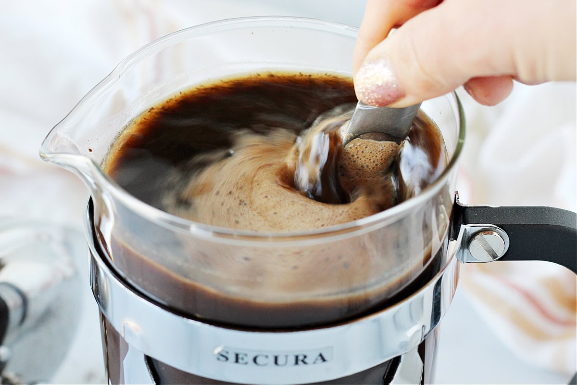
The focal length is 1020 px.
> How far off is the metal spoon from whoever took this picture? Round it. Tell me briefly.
Somewhere near 28 cm.
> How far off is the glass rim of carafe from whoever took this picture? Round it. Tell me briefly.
Somewhere near 24 cm.
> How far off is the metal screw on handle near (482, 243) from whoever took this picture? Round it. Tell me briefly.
Somewhere near 29 cm.
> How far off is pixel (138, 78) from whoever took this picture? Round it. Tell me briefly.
Somewhere near 32 cm.
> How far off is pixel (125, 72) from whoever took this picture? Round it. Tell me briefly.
Somewhere near 31 cm.
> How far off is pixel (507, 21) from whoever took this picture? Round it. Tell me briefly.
Somewhere near 24 cm.
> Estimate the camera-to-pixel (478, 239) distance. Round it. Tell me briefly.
Estimated at 29 cm.
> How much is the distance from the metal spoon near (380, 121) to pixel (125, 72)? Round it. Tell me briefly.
Somewhere around 8 cm.
